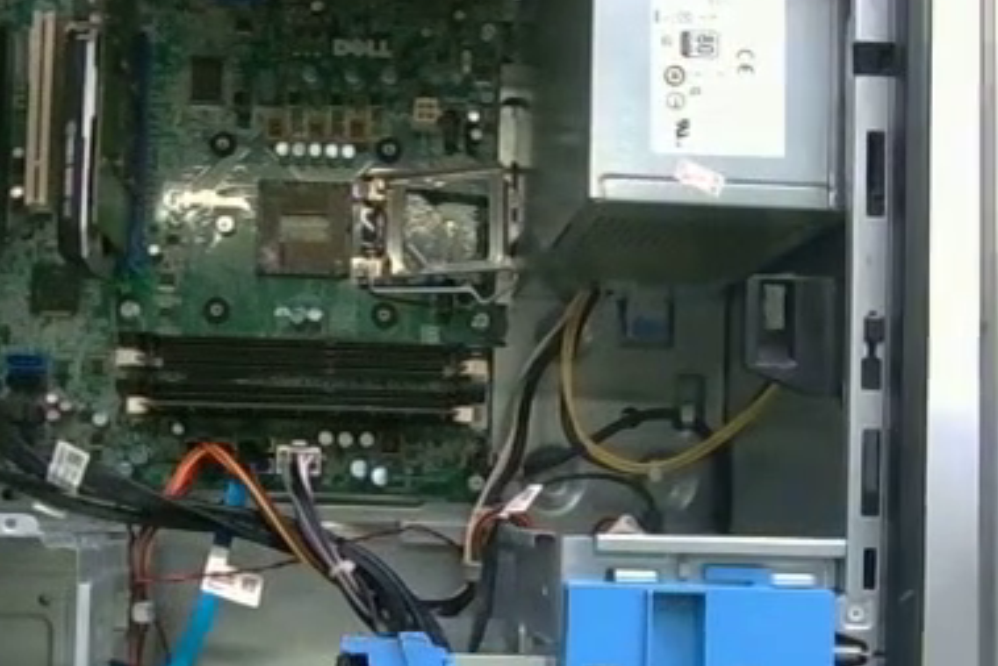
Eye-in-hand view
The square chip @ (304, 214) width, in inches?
~1.6 inches
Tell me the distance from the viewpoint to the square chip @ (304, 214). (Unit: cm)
~46.4 centimetres
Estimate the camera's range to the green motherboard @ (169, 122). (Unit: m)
~0.467 metres
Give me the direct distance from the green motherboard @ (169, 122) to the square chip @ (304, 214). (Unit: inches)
~2.9 inches
